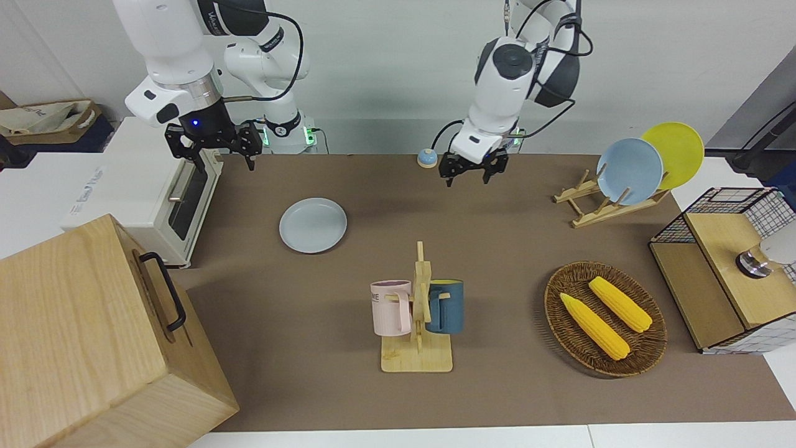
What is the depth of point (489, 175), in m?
0.893
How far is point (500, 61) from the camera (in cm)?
61.9
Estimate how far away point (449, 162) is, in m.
0.822
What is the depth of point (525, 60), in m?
0.619
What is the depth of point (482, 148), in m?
0.717
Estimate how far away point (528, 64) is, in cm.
62.0
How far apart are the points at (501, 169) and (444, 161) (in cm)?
14.0
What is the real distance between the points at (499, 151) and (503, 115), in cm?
17.3
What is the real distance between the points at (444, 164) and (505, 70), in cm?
26.4
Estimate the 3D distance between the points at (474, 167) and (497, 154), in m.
0.055
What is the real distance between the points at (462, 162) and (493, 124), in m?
0.145
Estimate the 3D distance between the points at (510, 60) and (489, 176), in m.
0.320
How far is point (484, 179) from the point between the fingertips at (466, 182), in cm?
4.5
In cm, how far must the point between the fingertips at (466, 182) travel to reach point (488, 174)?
5.7
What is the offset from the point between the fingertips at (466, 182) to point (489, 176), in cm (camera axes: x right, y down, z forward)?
5.1, -1.2, -2.4
